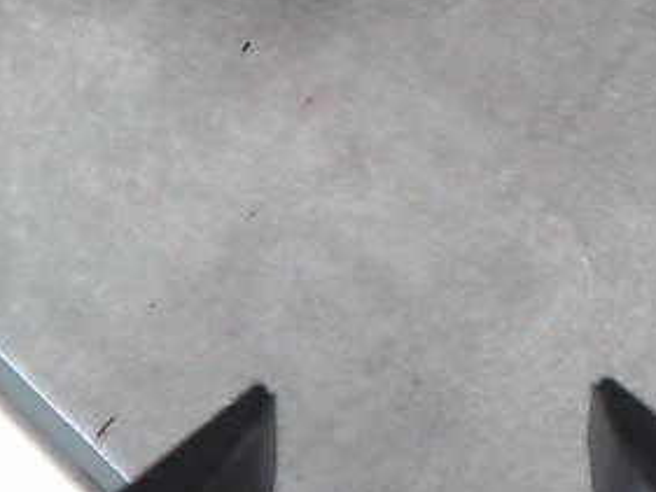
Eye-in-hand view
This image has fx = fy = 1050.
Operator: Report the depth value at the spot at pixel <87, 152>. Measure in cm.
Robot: 44.4 cm
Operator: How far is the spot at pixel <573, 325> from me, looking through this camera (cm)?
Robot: 33.1 cm
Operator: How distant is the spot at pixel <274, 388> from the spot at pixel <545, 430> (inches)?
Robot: 3.8 in
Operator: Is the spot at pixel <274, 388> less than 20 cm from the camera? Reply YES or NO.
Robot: NO
